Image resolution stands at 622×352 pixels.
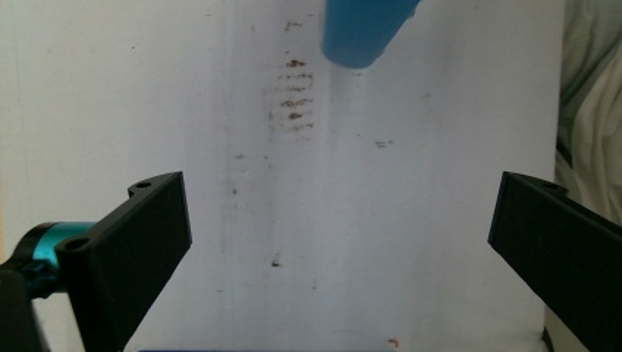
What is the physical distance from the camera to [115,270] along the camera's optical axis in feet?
0.210

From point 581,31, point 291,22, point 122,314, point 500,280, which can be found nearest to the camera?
point 122,314

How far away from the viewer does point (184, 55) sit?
0.276 metres

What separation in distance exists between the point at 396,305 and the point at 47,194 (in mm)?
334

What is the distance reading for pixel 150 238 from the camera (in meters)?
0.078

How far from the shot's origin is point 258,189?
0.943ft

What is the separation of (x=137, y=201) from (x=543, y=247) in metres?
0.102

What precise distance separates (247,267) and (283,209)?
6.4 centimetres

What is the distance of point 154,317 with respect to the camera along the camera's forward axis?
11.57 inches

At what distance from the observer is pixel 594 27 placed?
0.382m

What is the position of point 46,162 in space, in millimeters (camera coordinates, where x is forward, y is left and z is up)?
(280, 235, 13)

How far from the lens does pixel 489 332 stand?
0.306m

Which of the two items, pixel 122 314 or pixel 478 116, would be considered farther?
pixel 478 116

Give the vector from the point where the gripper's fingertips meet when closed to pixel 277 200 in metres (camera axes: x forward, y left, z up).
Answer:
(0.177, 0.040, -0.020)

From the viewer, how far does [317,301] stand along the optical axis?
29.8 cm

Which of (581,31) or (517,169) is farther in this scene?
(581,31)

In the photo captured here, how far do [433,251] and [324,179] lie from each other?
12.3 centimetres

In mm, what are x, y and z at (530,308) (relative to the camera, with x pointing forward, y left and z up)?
(306, -212, -128)

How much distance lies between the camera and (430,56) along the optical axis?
283 mm

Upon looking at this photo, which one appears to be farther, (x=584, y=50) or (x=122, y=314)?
(x=584, y=50)

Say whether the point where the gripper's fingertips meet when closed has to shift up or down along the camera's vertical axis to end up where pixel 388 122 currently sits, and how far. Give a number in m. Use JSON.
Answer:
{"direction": "up", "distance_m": 0.050}

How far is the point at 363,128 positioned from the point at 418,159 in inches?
2.30

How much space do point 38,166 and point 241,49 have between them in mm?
207

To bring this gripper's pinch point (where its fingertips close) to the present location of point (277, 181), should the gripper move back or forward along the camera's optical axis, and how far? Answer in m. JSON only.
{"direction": "forward", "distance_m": 0.176}

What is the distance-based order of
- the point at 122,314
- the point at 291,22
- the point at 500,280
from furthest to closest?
the point at 500,280
the point at 291,22
the point at 122,314

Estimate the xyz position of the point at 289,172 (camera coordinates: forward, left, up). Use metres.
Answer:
(0.287, 0.019, 0.003)

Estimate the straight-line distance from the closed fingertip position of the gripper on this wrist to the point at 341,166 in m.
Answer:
0.178
